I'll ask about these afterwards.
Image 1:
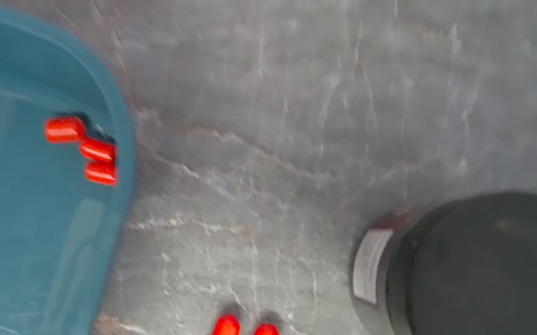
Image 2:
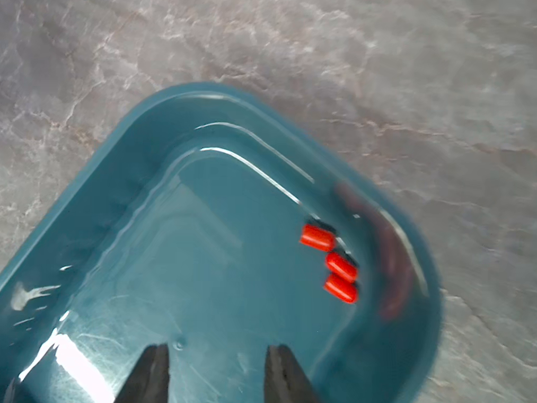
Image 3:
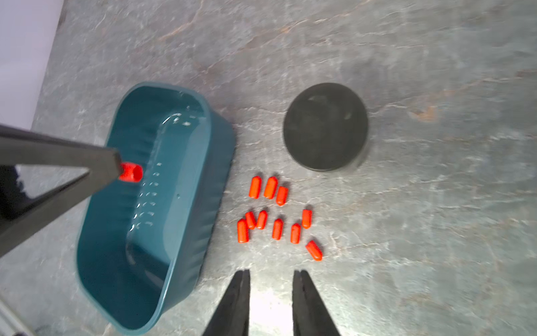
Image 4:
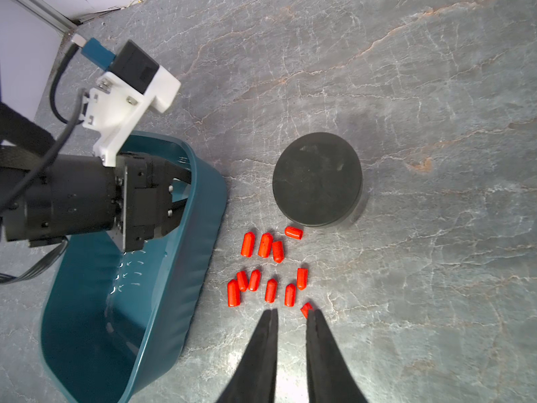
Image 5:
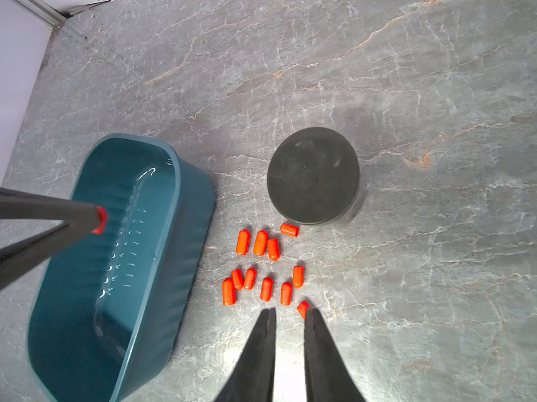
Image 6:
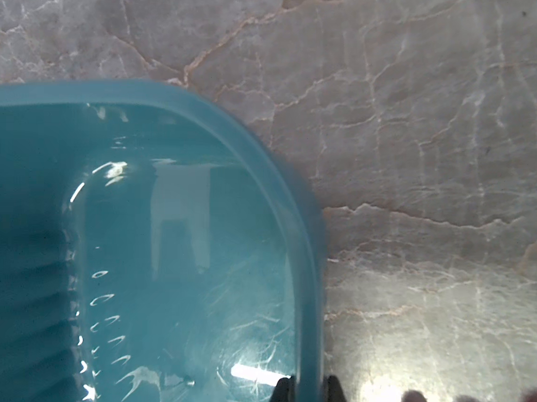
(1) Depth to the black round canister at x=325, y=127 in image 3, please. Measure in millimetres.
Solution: 177 millimeters
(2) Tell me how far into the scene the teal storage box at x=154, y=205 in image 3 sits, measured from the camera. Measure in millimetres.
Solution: 326 millimeters
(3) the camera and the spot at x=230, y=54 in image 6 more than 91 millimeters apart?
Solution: Yes
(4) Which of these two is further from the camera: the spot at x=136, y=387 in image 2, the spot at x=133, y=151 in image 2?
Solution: The spot at x=133, y=151 in image 2
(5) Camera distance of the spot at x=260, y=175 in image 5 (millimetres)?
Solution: 248 millimeters
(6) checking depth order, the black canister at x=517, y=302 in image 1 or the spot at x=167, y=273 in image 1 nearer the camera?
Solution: The black canister at x=517, y=302 in image 1
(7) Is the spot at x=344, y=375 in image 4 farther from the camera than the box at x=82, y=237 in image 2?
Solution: No
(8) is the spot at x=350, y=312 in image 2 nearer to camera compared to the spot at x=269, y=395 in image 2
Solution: No
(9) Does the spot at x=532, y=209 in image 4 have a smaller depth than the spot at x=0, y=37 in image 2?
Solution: Yes
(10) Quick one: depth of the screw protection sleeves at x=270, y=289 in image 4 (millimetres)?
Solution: 219 millimeters
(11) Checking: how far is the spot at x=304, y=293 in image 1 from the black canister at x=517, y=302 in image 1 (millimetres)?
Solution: 79 millimeters
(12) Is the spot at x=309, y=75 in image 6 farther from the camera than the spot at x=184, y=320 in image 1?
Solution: No
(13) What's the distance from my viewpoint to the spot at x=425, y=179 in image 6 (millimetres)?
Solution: 118 millimeters
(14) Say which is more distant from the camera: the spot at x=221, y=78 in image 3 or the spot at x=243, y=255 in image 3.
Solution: The spot at x=221, y=78 in image 3
